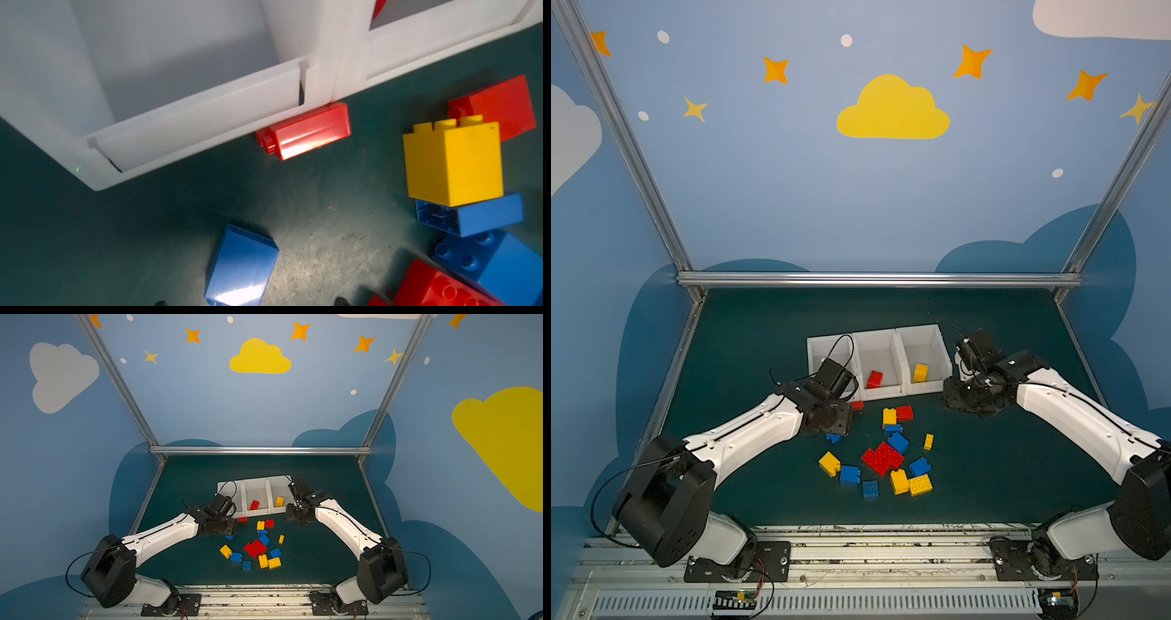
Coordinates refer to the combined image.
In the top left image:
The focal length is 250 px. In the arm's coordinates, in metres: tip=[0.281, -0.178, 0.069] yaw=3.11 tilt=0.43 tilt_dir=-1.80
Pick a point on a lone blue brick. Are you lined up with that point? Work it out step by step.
Lone blue brick: at (241, 268)
Where the gripper would land: (239, 253)
Gap right in the picture ≈ 0.001 m
Gap up in the picture ≈ -0.009 m
Picture right, in the arm's axes = (cos(yaw), sin(yaw)) = (cos(3.11), sin(3.11)) = (-1.000, 0.032)
Picture up, in the arm's axes = (-sin(yaw), cos(yaw)) = (-0.032, -1.000)
Move = gap right × picture right + gap up × picture up = 0.001 × (-1.000, 0.032) + (-0.009) × (-0.032, -1.000) = (-0.001, 0.009) m
New position = tip + move = (0.281, -0.178) + (-0.001, 0.009) = (0.280, -0.169) m
Distance to move = √((-0.001)² + 0.009²) = 0.009 m
Lined up (within 0.02 m)? 0.009 < 0.02, so yes
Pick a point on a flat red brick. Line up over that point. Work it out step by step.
Flat red brick: at (307, 130)
Where the gripper would land: (239, 253)
Gap right in the picture ≈ 0.032 m
Gap up in the picture ≈ 0.062 m
Picture right, in the arm's axes = (cos(yaw), sin(yaw)) = (cos(3.11), sin(3.11)) = (-1.000, 0.032)
Picture up, in the arm's axes = (-sin(yaw), cos(yaw)) = (-0.032, -1.000)
Move = gap right × picture right + gap up × picture up = 0.032 × (-1.000, 0.032) + 0.062 × (-0.032, -1.000) = (-0.034, -0.061) m
New position = tip + move = (0.281, -0.178) + (-0.034, -0.061) = (0.247, -0.239) m
Distance to move = √((-0.034)² + (-0.061)²) = 0.070 m
Lined up before moving (within 0.02 m)? 0.070 ≥ 0.02, so no
